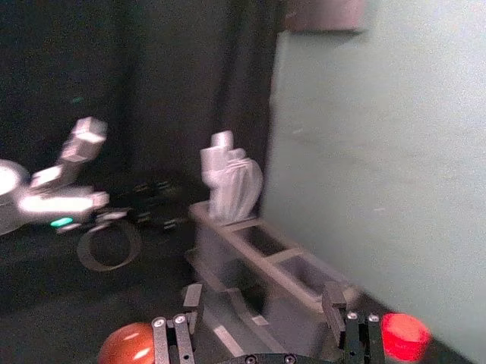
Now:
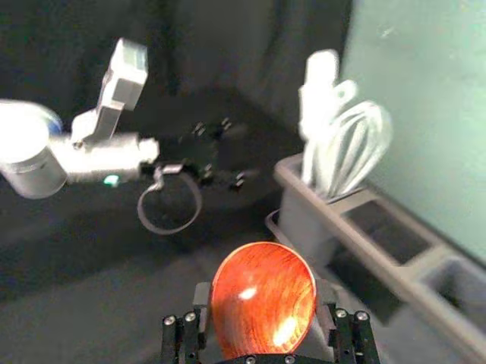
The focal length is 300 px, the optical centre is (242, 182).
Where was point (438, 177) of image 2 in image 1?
[350, 242]
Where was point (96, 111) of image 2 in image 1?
[60, 164]
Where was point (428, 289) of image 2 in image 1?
[280, 268]
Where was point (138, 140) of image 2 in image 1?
[92, 192]
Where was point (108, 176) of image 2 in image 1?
[63, 218]
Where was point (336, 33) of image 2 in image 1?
[262, 131]
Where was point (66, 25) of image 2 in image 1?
[39, 113]
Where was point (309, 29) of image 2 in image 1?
[241, 127]
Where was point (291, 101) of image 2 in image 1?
hidden
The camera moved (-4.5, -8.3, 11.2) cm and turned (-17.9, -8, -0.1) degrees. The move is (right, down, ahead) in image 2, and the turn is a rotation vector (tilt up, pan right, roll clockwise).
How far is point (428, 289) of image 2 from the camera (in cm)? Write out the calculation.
Same point in image 1: (280, 268)
Lens distortion: small
With the camera's turn undone = (280, 268) rotated by (17.9, 8, 0.1) degrees = (322, 173)
Parallax in y = 173 - 289 = -116 px
Pixels from centre = 173 - 182 = -9 px
Depth = (focal length · move down - pixels from centre · move ahead) / parallax = (300 · (-8.3) - (-9) · 11.2) / (-116) = (-2490 - (-100.8)) / (-116) = -2389.2 / (-116) = 20.6 cm
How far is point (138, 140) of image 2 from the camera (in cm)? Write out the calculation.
Same point in image 1: (92, 192)
Lens distortion: small
With the camera's turn undone = (92, 192) rotated by (17.9, 8, 0.1) degrees = (137, 98)
Parallax in y = 98 - 140 = -42 px
Pixels from centre = 98 - 182 = -84 px
Depth = (focal length · move down - pixels from centre · move ahead) / parallax = (300 · (-8.3) - (-84) · 11.2) / (-42) = (-2490 - (-940.8)) / (-42) = -1549.2 / (-42) = 36.9 cm
